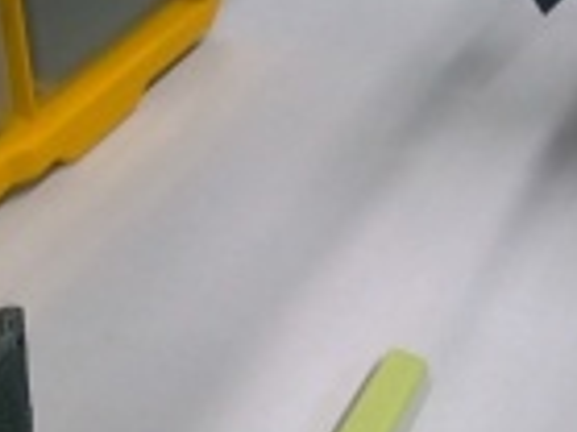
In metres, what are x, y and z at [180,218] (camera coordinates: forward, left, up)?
(0.359, 0.043, -0.001)

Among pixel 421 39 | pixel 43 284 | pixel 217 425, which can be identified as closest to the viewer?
pixel 217 425

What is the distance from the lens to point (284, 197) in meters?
0.374

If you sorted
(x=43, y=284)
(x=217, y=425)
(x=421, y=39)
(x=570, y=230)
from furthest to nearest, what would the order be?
(x=421, y=39) → (x=570, y=230) → (x=43, y=284) → (x=217, y=425)

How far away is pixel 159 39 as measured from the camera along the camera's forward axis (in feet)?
1.368

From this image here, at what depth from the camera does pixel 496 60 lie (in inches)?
18.52

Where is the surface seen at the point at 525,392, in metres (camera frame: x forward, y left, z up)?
(0.302, -0.079, -0.060)

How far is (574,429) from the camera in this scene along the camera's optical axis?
291mm

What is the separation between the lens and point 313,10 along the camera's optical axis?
497mm

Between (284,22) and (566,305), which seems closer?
(566,305)

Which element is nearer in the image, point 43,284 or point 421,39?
point 43,284

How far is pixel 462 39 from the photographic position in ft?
1.585

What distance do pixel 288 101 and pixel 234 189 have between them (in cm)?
7.0

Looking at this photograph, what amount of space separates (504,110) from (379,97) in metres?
0.059

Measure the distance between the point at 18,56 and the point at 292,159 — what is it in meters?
0.121

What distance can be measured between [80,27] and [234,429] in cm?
18.6

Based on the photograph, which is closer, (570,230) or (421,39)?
(570,230)

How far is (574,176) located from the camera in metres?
0.399

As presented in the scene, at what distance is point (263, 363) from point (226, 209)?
82 millimetres

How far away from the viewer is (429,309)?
330 millimetres

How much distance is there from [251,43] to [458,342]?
0.214 metres

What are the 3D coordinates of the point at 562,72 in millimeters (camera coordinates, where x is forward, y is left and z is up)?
(465, -136, 70)

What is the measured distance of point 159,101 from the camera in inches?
16.57
